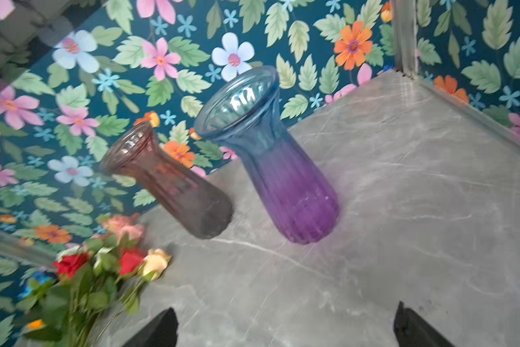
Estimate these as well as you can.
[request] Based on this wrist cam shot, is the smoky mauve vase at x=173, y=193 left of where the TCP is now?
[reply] yes
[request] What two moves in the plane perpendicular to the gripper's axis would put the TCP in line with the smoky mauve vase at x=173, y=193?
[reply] left by 18.7 cm; down by 8.1 cm
